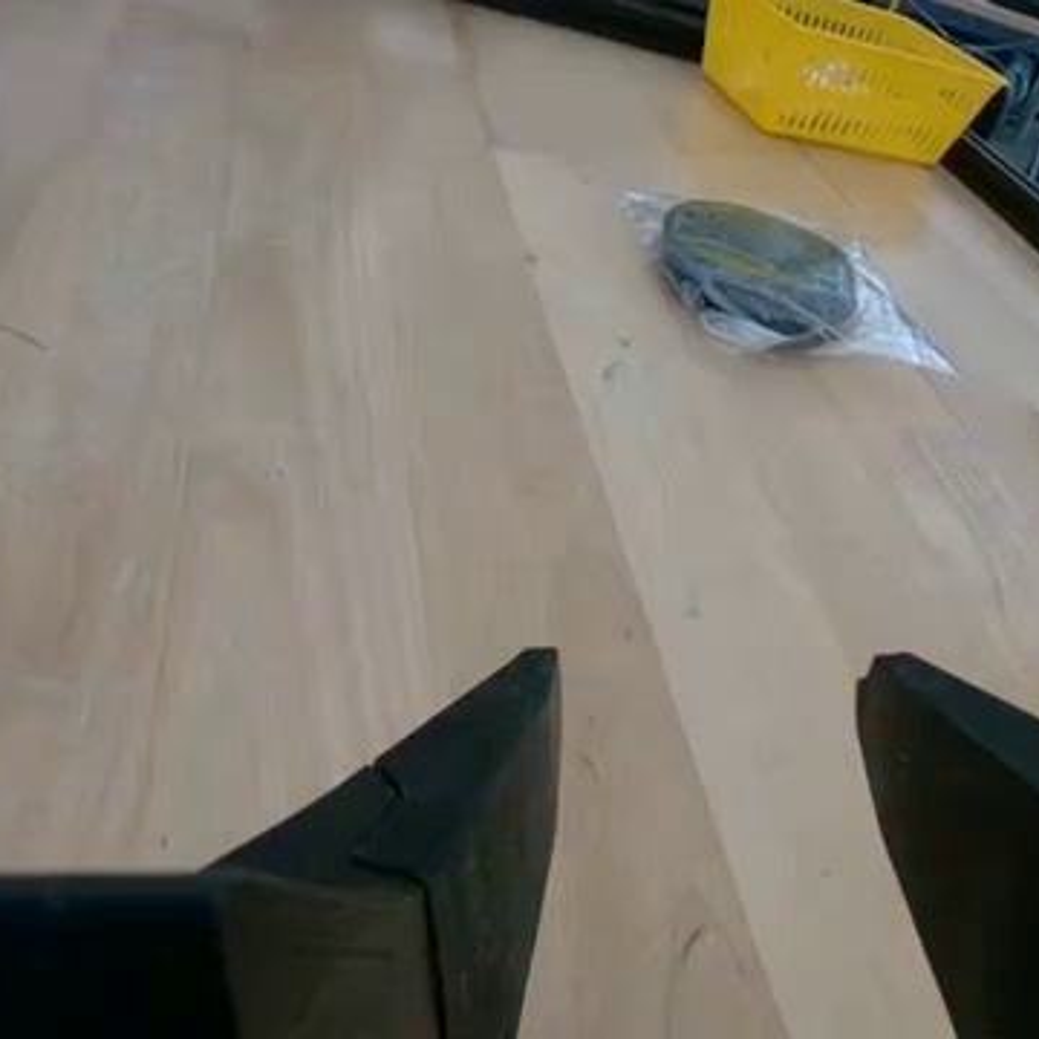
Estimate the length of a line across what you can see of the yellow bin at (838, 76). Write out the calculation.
True size ~ 16.4 cm
Edges: (706, 46), (986, 102)
Apparent size = sqrt((986 - 706)**2 + (102 - 46)**2) = 286 px
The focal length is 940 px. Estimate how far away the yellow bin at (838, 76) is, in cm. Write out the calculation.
Depth = focal length * true size / apparent size = 940 * 16.4 / 286 = 53.9 cm
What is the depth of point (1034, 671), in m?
0.24
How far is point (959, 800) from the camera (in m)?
0.08
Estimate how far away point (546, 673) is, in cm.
9.9
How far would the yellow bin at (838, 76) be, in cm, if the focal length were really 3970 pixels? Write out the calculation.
Depth = focal length * true size / apparent size = 3970 * 16.4 / 286 = 227.7 cm
